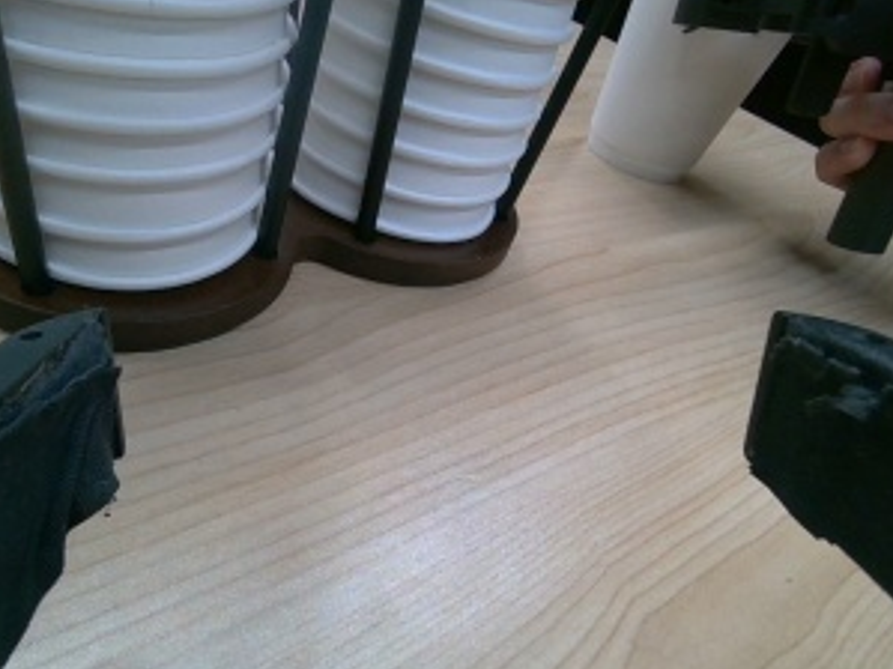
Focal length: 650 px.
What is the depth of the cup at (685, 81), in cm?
34.0
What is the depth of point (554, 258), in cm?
26.4
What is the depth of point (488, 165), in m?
0.213
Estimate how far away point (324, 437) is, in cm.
16.5
